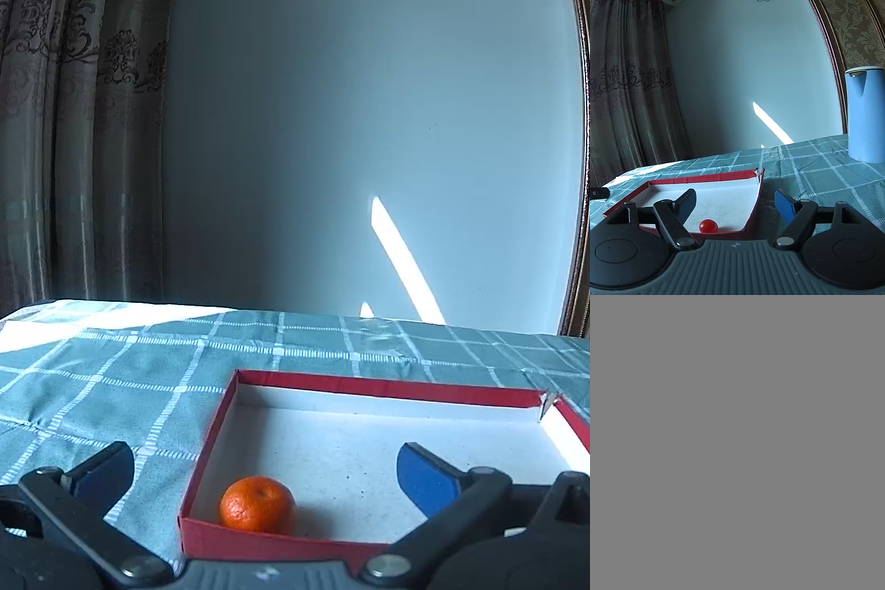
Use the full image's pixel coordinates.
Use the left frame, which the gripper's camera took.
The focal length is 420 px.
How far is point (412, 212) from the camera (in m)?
1.042
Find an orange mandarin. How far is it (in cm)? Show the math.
Position in the image: (257, 504)
Endpoints: (219, 501), (295, 507)
Apparent size = √((295 − 219)² + (507 − 501)²) = 76 px
True size ≈ 4.3 cm
Distance from the camera = focal length × true size ÷ apparent size = 420 × 4.3 ÷ 76 = 23.8 cm
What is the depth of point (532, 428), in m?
0.346
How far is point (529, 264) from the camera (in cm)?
95.1
